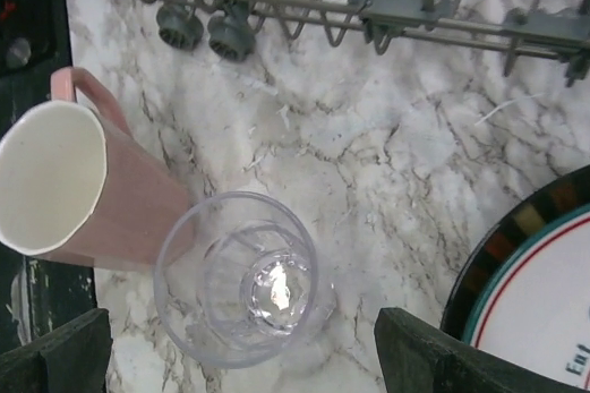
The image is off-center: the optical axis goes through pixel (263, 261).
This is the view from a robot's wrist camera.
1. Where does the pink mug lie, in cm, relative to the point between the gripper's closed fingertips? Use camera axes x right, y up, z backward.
(-11.0, 5.9, -13.2)
